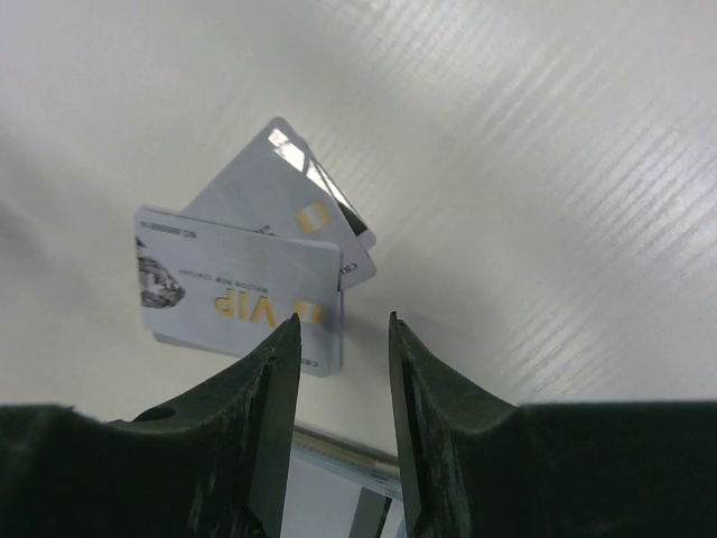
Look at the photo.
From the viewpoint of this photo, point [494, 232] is 0.137 m away.
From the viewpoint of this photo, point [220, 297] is 0.175 m away.
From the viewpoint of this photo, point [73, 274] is 0.193 m away.
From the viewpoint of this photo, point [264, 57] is 0.139 m away.
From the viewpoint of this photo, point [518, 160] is 0.129 m away.
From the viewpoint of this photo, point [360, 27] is 0.128 m away.
